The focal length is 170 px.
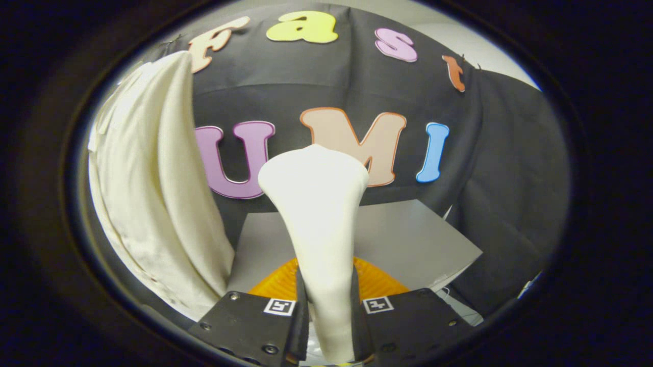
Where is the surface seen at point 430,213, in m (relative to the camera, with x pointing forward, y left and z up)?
(0.440, -0.306, -0.083)

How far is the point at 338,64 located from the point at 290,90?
17.8cm

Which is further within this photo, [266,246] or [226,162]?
[226,162]

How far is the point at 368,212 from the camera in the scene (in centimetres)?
44.4

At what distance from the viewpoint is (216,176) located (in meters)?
0.460

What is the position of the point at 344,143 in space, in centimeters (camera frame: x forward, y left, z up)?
(49.8, -4.4, 16.6)

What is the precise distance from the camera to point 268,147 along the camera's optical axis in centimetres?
44.6

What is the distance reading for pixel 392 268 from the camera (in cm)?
26.2

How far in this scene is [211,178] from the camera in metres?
0.460

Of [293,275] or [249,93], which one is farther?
[249,93]

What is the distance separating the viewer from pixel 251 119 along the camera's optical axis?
39.1cm

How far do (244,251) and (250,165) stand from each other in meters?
0.297

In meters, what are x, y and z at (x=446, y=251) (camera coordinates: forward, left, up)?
(0.287, -0.262, -0.159)

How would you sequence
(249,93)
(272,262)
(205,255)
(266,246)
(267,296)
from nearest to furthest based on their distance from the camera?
(267,296), (205,255), (272,262), (266,246), (249,93)

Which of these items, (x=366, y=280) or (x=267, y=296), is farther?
(x=366, y=280)

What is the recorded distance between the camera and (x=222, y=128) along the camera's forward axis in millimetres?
383

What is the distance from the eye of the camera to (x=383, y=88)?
429 mm

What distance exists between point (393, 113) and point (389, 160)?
198 millimetres

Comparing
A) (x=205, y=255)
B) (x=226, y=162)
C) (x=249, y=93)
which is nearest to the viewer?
(x=205, y=255)

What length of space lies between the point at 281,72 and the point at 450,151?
30.80 inches

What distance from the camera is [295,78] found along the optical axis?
36.2 centimetres

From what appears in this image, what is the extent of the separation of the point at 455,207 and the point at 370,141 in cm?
84.3

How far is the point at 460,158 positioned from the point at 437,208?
1.127 feet
